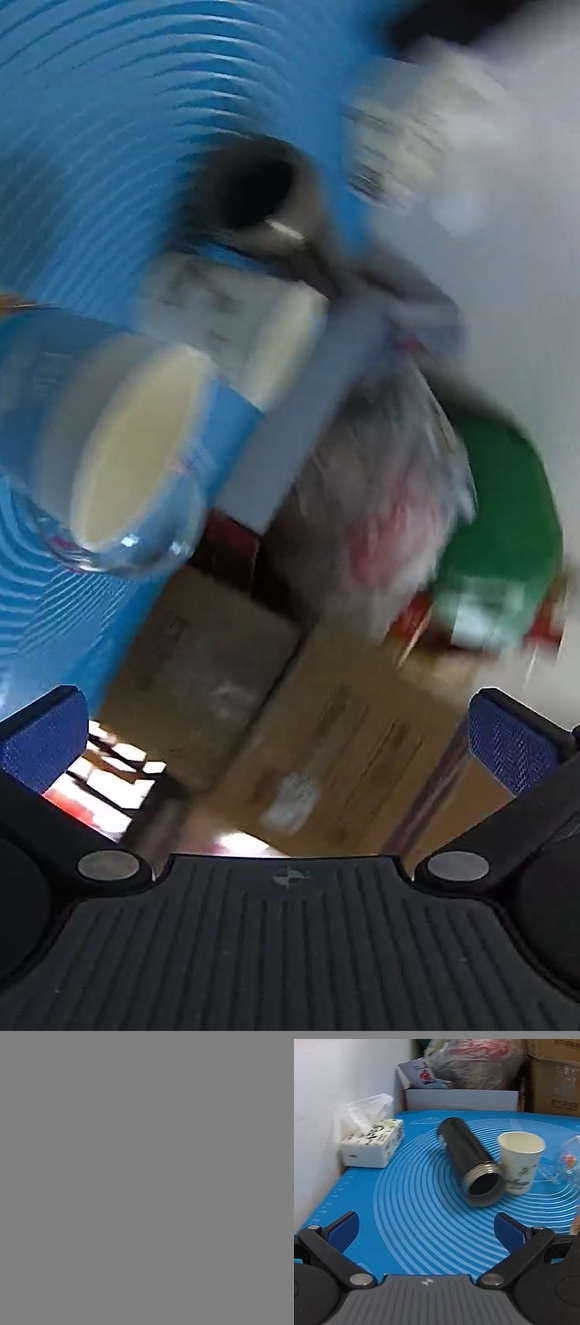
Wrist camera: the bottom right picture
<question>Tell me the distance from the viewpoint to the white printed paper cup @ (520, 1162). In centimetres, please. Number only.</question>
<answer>28.7</answer>
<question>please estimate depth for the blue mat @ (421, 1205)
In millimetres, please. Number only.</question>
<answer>320</answer>
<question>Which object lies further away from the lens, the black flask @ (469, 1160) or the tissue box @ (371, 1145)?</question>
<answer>tissue box</answer>
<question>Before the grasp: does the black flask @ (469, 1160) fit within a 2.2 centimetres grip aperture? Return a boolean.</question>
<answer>False</answer>
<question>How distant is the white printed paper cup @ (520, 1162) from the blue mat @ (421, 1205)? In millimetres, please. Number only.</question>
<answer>152</answer>
